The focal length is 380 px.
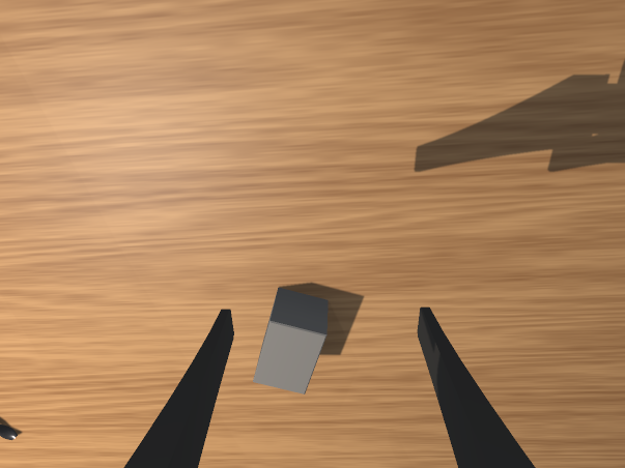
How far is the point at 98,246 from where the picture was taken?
314 millimetres

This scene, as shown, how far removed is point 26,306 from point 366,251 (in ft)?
1.00

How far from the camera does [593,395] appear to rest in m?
0.35

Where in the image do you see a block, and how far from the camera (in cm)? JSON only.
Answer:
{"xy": [292, 341], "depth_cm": 28.6}

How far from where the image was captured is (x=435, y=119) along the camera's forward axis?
0.26 m

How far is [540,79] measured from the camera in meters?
0.24

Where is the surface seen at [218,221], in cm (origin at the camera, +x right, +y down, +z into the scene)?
(-7.3, -1.0, 29.8)

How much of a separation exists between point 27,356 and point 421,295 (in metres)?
0.37

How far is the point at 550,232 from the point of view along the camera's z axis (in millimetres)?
286

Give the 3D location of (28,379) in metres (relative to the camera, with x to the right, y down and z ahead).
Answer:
(-0.283, 0.145, 0.385)

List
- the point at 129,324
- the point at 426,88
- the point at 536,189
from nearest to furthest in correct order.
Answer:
the point at 426,88 < the point at 536,189 < the point at 129,324

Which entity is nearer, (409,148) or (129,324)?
(409,148)

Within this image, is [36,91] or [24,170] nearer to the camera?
[36,91]

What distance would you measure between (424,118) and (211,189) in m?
0.16

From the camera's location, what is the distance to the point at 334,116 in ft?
0.85

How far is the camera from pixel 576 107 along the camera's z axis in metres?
0.25

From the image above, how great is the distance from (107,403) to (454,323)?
351 millimetres

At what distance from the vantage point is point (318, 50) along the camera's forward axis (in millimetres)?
243
